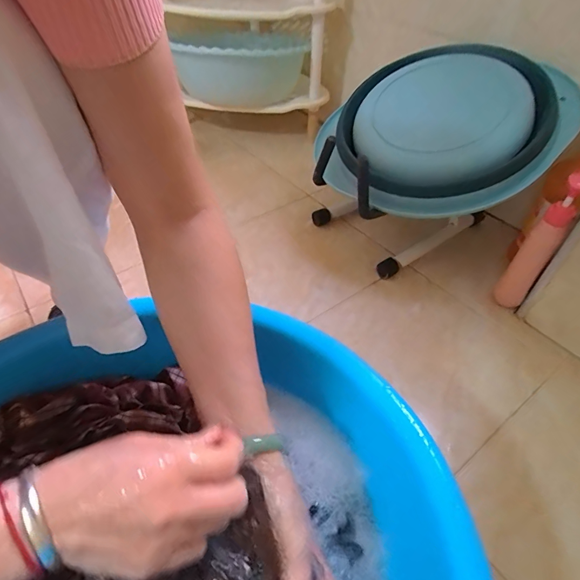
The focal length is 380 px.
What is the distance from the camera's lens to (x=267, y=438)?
303 millimetres

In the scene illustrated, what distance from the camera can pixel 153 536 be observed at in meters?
0.216

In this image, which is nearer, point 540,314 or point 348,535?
point 348,535

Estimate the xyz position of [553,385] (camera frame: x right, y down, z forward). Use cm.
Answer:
(38.2, 13.9, 52.9)

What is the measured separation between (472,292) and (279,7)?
80.1 cm

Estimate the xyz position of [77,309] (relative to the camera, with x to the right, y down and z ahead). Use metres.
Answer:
(-0.168, 0.016, 0.302)

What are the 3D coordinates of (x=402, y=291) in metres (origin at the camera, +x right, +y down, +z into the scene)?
(0.203, 0.004, 0.674)

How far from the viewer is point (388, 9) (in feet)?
2.623

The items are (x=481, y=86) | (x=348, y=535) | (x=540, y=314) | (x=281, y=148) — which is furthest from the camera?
(x=281, y=148)

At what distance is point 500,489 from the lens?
17.44 inches

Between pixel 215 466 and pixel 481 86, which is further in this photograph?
pixel 481 86

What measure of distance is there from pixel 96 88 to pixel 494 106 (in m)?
0.627

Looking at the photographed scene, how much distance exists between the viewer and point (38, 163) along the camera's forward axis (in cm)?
21.1

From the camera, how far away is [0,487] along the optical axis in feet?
0.702

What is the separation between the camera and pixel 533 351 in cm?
56.9

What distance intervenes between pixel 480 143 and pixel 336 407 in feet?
1.694

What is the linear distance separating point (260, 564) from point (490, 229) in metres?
0.794

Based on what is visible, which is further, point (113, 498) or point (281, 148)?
point (281, 148)

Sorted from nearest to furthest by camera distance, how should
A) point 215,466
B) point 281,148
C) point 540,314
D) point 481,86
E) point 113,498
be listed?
point 113,498 < point 215,466 < point 540,314 < point 481,86 < point 281,148

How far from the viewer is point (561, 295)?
0.577 meters

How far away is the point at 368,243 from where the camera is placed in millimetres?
763

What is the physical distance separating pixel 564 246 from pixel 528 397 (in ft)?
0.768

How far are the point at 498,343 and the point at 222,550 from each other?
0.505 meters
